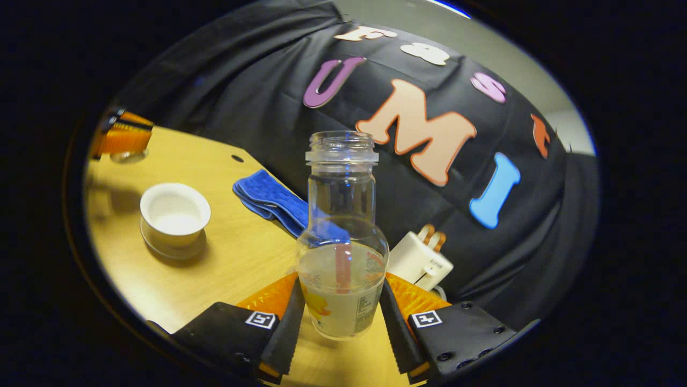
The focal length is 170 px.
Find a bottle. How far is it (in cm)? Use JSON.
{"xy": [342, 248], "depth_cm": 9.0}
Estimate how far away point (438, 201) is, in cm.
49.9
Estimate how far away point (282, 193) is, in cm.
48.9
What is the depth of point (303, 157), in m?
0.605
